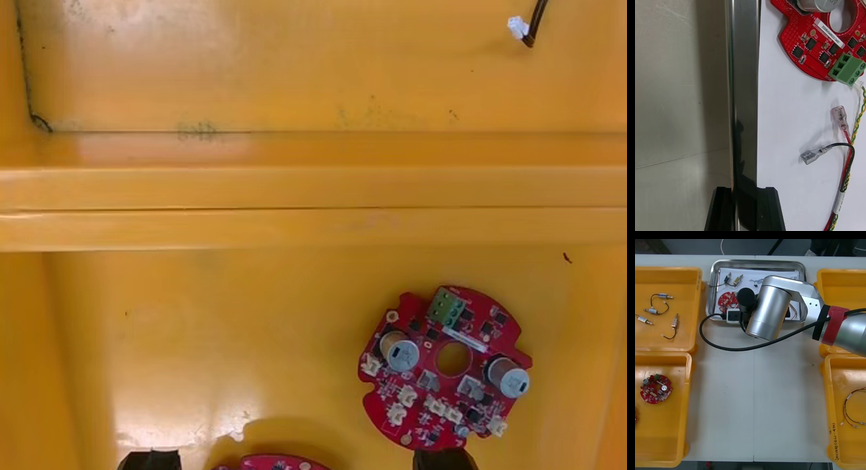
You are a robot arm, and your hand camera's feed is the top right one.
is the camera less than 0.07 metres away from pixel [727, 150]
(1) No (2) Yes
(1)
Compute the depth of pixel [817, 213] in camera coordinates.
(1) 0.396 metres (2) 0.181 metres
(2)
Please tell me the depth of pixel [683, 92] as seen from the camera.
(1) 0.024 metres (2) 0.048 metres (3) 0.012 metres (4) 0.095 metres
(4)
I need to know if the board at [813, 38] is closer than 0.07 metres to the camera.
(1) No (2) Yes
(1)
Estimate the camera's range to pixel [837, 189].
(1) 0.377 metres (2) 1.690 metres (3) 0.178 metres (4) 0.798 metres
(3)
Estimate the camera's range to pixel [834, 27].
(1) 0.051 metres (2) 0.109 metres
(2)
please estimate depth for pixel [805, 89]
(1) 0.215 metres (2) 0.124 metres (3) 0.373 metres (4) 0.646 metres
(2)
